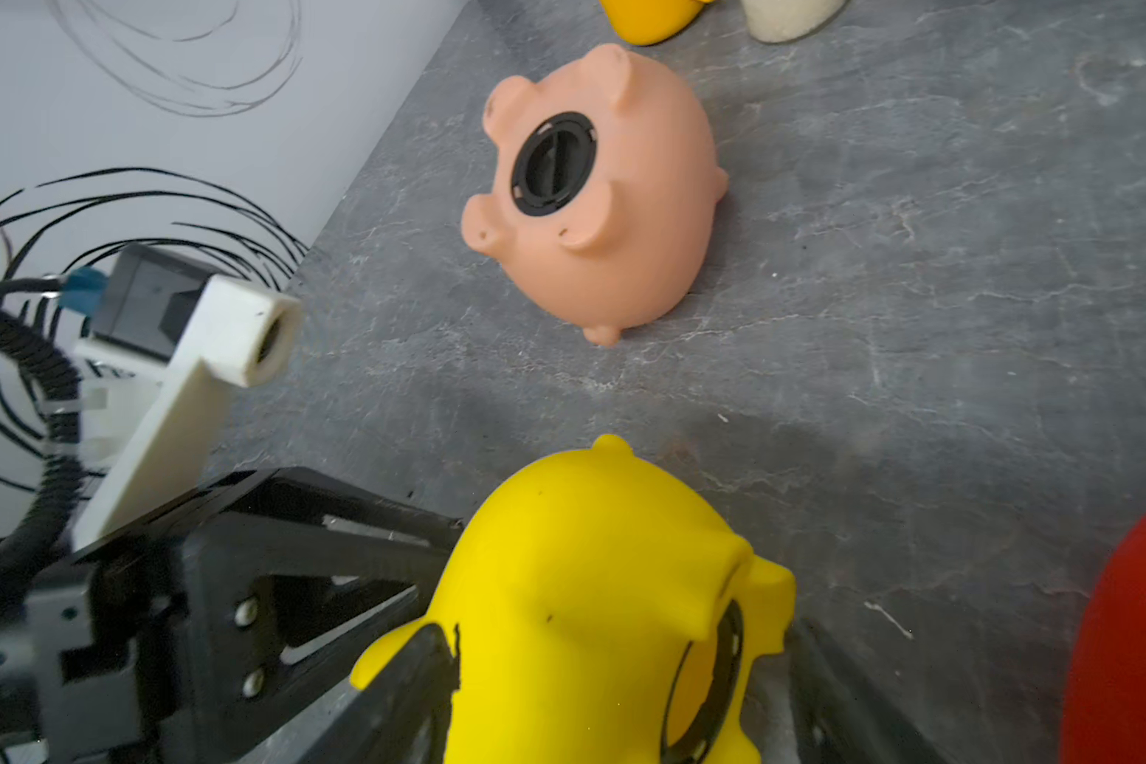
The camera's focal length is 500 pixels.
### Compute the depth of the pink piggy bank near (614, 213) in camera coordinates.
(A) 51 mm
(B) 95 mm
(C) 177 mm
(C)

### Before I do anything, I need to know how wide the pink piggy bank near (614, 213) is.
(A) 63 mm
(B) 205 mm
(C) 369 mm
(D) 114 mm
(D)

